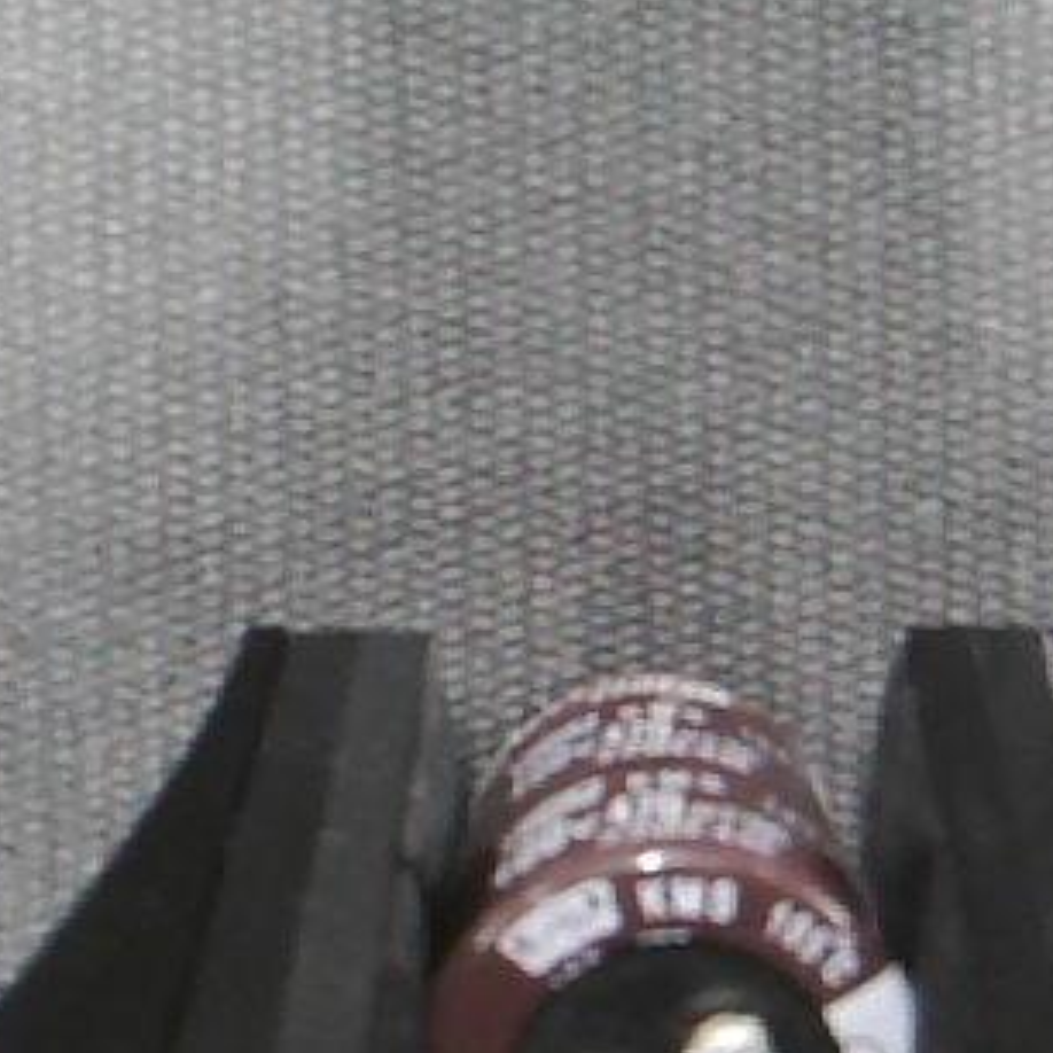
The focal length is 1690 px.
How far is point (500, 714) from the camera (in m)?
0.143
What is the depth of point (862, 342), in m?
0.142
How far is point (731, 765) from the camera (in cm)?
10.5
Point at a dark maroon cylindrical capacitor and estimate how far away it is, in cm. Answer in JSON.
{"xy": [669, 989], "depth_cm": 8.8}
